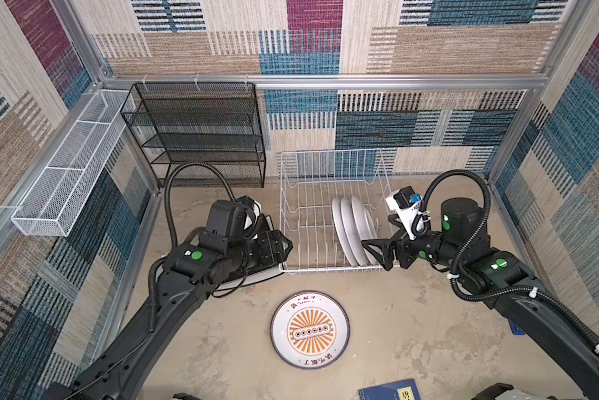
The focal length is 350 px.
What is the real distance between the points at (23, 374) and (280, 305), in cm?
54.2
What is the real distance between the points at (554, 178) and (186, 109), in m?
1.05
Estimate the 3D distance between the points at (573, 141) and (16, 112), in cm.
124.4
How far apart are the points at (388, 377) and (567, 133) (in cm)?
75.8
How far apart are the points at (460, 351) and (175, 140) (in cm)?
102.1
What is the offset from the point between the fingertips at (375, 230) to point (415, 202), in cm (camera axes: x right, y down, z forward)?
5.0, -5.5, -11.5
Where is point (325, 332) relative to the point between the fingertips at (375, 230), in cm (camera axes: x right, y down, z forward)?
-10.2, 26.3, 13.5
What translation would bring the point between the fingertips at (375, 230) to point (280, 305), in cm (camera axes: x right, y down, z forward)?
-21.8, 20.5, 17.5
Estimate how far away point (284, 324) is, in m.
0.90
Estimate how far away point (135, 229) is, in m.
1.14
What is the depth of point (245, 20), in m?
0.85
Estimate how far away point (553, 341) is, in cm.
47.0
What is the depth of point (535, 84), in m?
0.96
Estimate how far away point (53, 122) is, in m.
0.79
